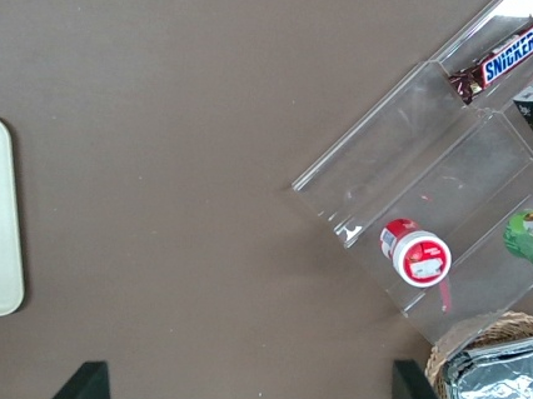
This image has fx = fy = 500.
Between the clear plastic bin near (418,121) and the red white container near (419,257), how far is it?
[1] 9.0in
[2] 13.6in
1
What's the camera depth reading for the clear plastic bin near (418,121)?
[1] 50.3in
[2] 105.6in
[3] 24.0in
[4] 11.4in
3
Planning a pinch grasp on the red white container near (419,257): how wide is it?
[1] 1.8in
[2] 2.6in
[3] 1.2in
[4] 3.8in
1
